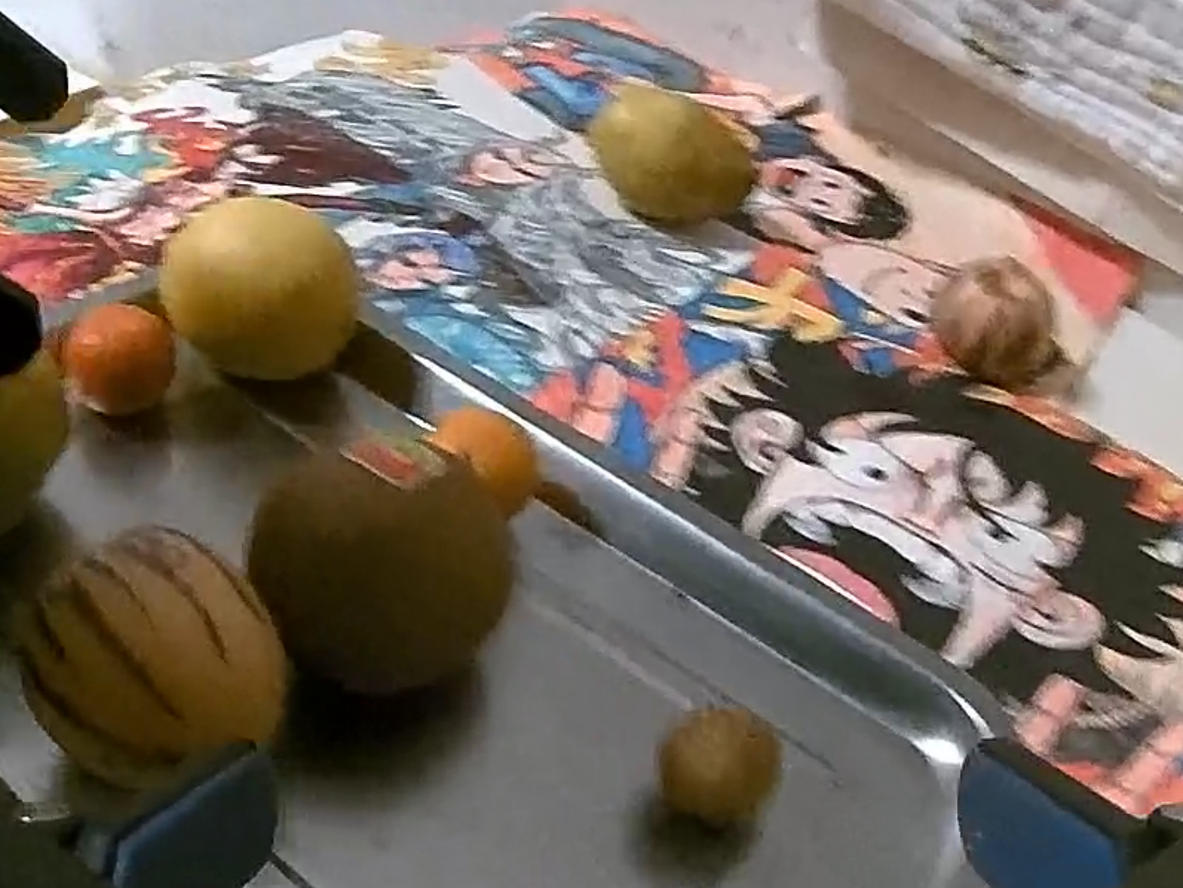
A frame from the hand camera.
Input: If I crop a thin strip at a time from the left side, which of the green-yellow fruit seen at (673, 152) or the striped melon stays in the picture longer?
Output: the green-yellow fruit
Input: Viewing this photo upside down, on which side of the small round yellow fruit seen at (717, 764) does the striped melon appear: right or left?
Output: right
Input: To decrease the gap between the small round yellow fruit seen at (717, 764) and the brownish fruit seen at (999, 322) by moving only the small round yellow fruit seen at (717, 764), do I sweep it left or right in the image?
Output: right
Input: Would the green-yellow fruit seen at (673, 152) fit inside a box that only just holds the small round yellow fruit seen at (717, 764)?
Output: no
